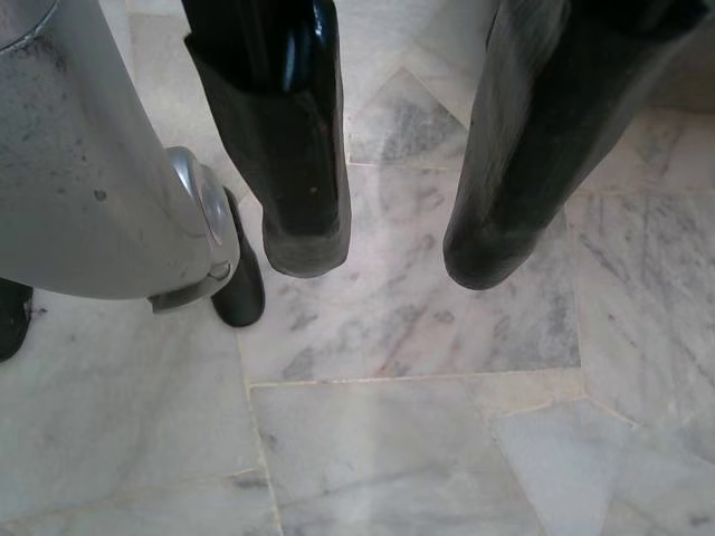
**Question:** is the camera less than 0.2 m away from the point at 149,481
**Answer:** No.

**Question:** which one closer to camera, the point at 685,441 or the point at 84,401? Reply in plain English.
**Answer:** The point at 84,401 is closest.

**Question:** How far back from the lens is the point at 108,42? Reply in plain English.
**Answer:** Roughly 0.136 m from the viewpoint.

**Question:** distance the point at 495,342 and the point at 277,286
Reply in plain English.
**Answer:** They're about 0.325 m apart.

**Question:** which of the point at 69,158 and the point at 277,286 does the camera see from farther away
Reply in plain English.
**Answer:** The more distant is the point at 277,286.

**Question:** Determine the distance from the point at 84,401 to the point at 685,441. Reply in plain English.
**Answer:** Best guess: 0.872 m.

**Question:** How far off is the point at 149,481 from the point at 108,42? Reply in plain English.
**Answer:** They're about 0.544 m apart.

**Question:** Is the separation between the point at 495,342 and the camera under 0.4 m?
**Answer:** No.

